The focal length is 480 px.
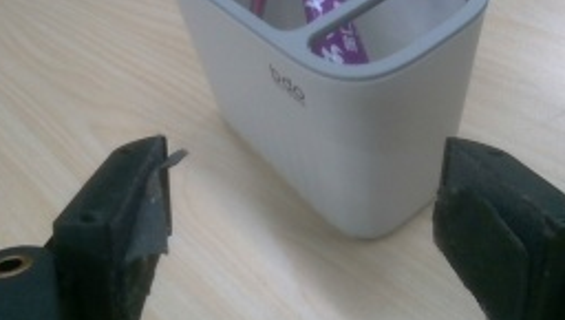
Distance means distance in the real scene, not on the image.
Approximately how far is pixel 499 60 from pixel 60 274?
30.6cm

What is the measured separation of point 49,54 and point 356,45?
0.30 meters

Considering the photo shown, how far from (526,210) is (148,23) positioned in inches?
14.55

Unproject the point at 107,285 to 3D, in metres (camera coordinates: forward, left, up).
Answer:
(0.068, 0.025, -0.018)

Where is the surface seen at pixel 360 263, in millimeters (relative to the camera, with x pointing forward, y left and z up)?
(239, -38, -50)

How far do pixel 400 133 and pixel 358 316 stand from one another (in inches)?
3.52

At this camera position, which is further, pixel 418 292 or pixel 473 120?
pixel 473 120

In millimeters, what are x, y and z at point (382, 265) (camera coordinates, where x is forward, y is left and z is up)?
(237, -48, -51)

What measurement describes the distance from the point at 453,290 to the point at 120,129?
224 millimetres

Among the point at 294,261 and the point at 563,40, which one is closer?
the point at 294,261

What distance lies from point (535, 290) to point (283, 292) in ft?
0.57

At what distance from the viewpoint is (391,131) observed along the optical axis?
0.18 meters

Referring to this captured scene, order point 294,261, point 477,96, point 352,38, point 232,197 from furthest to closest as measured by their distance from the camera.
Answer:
point 477,96 → point 232,197 → point 294,261 → point 352,38

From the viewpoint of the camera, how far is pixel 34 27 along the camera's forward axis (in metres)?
0.41

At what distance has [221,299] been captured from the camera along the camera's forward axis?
0.24 meters

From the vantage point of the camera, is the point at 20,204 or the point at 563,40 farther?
the point at 563,40

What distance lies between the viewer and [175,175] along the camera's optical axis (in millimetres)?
287

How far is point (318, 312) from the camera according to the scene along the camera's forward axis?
22.7cm

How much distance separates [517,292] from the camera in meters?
0.07

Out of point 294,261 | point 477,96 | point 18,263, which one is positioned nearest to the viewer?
point 18,263

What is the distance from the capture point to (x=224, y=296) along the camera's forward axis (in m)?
0.24

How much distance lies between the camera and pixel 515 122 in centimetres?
27.8

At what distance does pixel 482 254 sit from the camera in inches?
3.28
